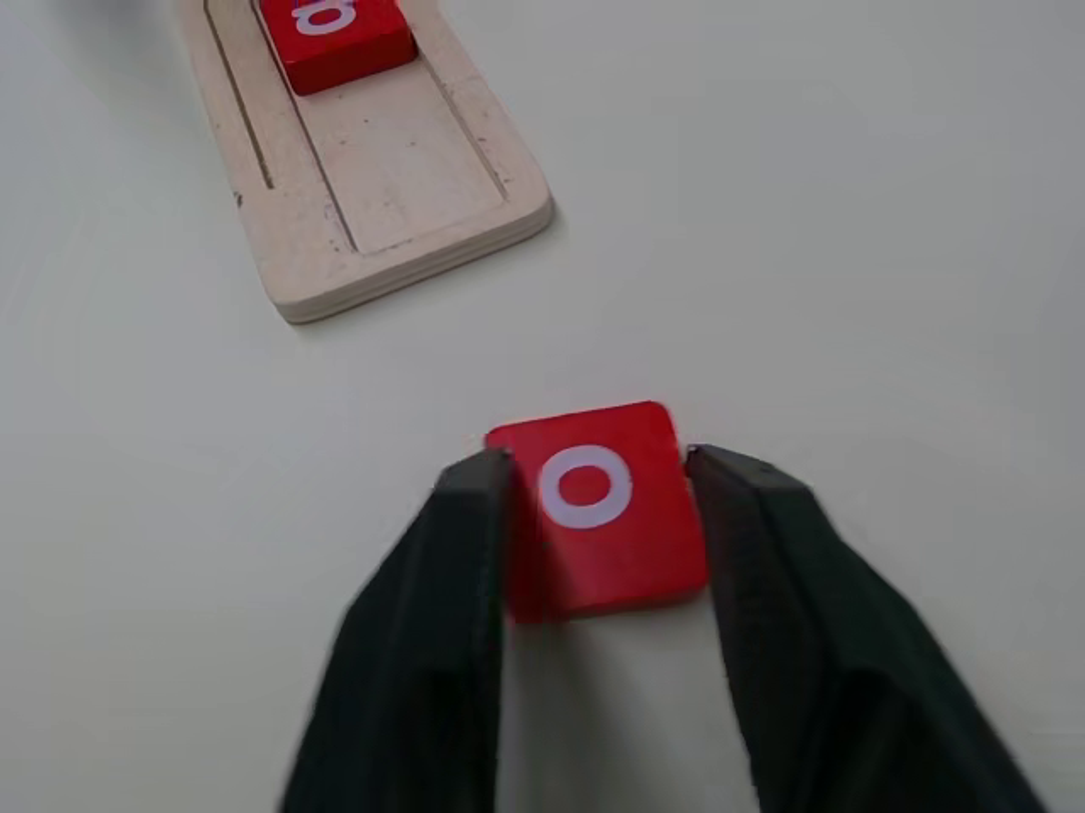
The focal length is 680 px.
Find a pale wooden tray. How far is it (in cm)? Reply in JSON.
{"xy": [378, 182], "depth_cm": 13.6}
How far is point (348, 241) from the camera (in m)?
0.13
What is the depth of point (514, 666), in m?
0.10
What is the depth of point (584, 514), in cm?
9.6
